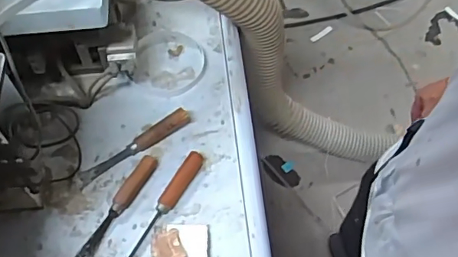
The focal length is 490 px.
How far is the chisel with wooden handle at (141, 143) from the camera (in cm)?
95.2
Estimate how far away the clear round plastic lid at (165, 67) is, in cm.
107.5
